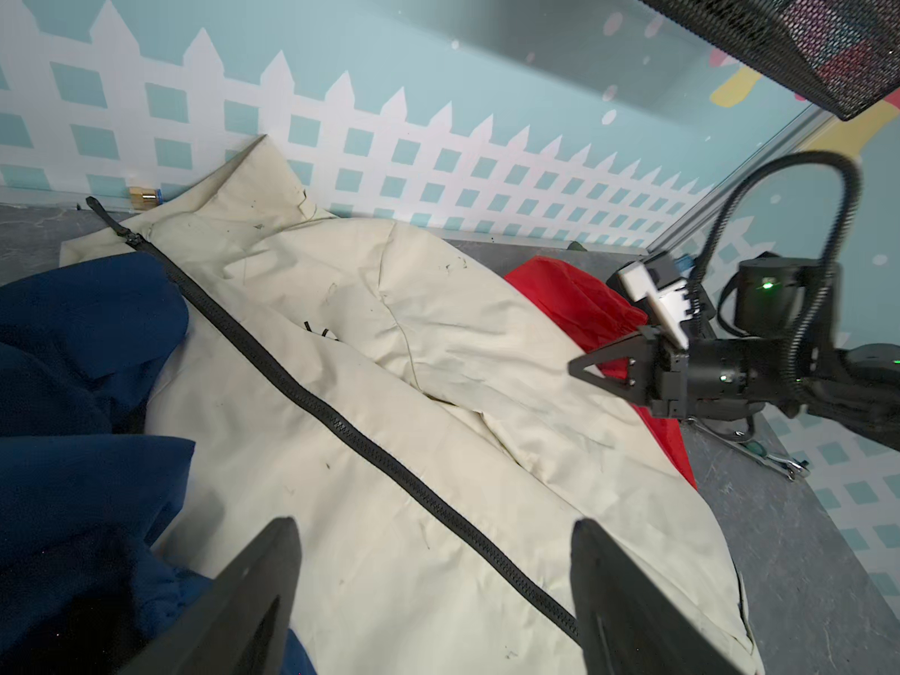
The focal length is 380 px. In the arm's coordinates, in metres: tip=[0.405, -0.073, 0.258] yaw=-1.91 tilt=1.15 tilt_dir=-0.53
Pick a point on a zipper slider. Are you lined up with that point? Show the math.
Zipper slider: at (133, 238)
Where the gripper would land if lowered vertically: (312, 593)
Error right in the image: about -0.200 m
Error up in the image: about 0.248 m
Image right, in the arm's axes = (cos(yaw), sin(yaw)) = (cos(-1.91), sin(-1.91)) = (-0.333, -0.943)
Image up, in the arm's axes = (-sin(yaw), cos(yaw)) = (0.943, -0.333)
Move = error right * image right + error up * image up = -0.200 * (-0.333, -0.943) + 0.248 * (0.943, -0.333) = (0.300, 0.106) m
Target = tip + move = (0.405, -0.073) + (0.300, 0.106) = (0.705, 0.033) m
Distance to move = sqrt(0.300^2 + 0.106^2) = 0.318 m
Lined up (within 0.02 m)? 0.318 >= 0.02, so no
